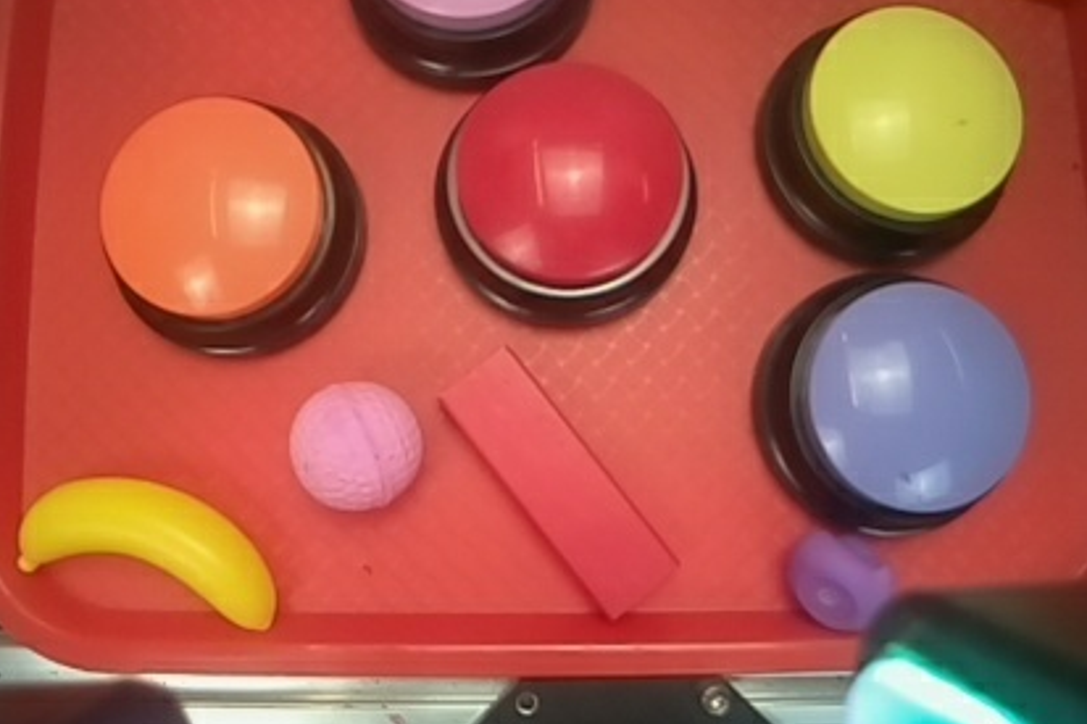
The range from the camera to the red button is 0.259 m.
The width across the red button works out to 0.076 m.
